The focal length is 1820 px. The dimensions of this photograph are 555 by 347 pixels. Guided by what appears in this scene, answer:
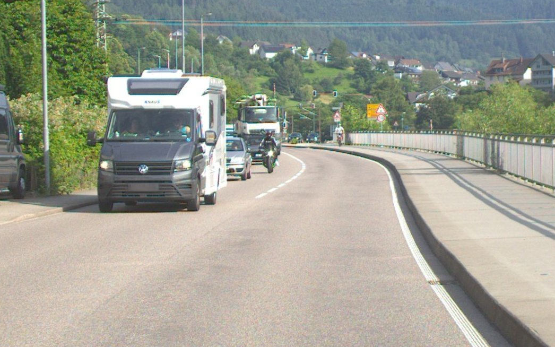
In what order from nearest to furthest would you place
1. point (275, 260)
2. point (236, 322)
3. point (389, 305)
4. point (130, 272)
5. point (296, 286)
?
point (236, 322), point (389, 305), point (296, 286), point (130, 272), point (275, 260)

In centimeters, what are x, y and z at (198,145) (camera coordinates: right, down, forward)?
(-162, -56, 3706)

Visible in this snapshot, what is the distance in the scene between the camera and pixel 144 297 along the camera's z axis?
56.3ft

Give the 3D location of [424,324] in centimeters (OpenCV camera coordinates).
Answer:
(121, 124, 1504)

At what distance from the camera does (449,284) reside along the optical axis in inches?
754

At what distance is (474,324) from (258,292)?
337cm

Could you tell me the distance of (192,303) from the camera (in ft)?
54.7

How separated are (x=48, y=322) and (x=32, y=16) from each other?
179ft

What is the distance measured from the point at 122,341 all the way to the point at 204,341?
0.60 m

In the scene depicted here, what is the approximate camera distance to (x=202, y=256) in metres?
23.0

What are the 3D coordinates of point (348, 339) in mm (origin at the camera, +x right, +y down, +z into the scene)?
(547, 1262, 13888)

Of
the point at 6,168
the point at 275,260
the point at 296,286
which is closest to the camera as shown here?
the point at 296,286

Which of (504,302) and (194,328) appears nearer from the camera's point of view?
(194,328)

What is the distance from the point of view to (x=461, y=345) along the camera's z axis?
1356 centimetres

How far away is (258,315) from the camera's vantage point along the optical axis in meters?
15.8

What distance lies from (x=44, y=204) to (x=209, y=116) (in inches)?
205

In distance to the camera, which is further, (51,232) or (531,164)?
(531,164)

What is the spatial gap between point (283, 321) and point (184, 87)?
2376 cm

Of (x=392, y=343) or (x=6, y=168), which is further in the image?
(x=6, y=168)

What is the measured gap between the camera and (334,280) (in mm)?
19410

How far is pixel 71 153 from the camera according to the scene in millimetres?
44212

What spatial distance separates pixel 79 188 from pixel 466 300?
26.8 meters

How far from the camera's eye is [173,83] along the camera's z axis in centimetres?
3899
